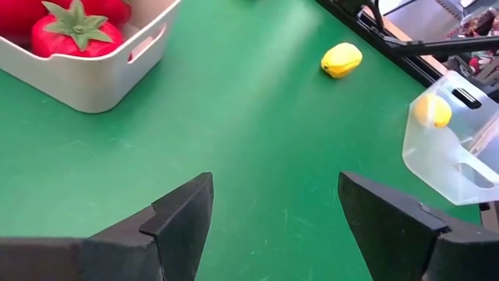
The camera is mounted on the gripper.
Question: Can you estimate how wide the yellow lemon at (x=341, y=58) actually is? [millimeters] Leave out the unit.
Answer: 59

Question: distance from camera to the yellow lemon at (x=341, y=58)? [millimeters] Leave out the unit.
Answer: 392

